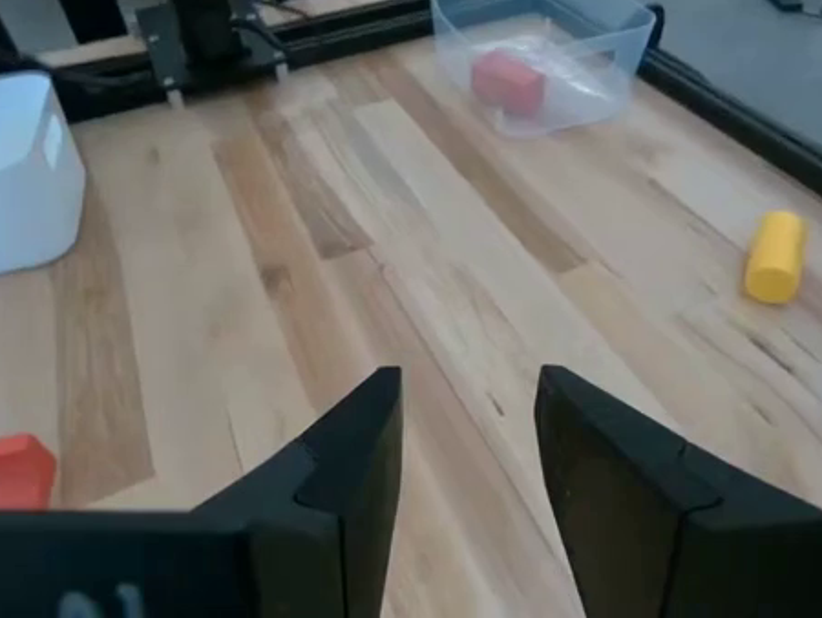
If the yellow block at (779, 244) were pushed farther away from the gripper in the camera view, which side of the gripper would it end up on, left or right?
right

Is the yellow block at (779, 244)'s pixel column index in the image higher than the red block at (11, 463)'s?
yes

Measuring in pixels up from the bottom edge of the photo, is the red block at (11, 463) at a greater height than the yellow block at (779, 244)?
no

